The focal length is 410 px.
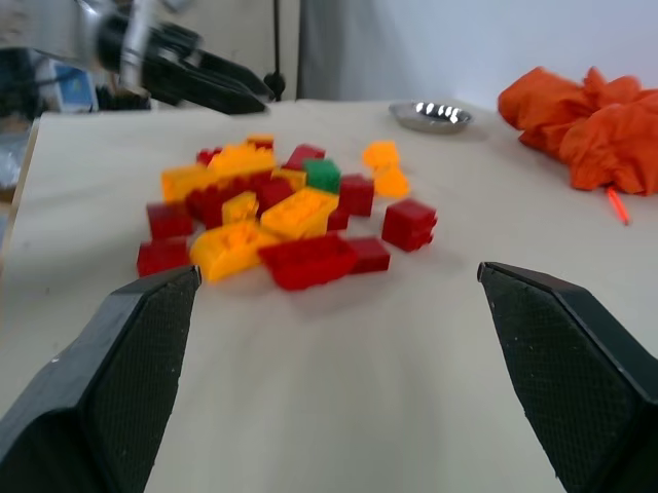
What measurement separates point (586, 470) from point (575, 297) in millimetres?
29

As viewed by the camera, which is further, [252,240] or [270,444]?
[252,240]

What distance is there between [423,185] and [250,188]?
0.654ft

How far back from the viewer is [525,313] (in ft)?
0.271

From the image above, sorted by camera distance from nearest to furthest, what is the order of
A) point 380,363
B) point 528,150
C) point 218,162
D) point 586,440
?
point 586,440, point 380,363, point 218,162, point 528,150

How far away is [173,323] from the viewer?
3.32 inches

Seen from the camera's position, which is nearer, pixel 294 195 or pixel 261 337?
pixel 261 337

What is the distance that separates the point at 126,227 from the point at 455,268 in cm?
26.4

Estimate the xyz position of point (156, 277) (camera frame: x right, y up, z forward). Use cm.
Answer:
(-3.6, -0.7, 8.6)

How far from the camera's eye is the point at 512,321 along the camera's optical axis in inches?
3.49

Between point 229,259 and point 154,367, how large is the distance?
0.654ft

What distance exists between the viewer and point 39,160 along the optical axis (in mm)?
441

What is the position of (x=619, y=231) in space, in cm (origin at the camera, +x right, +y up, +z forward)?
(28.5, 1.2, 38.8)

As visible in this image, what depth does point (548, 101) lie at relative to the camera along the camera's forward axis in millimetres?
543

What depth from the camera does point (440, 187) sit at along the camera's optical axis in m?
0.446

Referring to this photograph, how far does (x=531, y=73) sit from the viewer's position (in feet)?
1.995

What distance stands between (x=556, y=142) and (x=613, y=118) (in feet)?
0.252

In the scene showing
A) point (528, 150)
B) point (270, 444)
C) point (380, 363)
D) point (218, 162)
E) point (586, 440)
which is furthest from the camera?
point (528, 150)

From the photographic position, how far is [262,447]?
0.174m

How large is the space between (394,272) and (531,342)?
22.1 cm

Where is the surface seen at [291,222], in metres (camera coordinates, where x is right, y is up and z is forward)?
(-0.024, 0.016, 0.296)

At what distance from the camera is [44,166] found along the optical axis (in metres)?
0.428
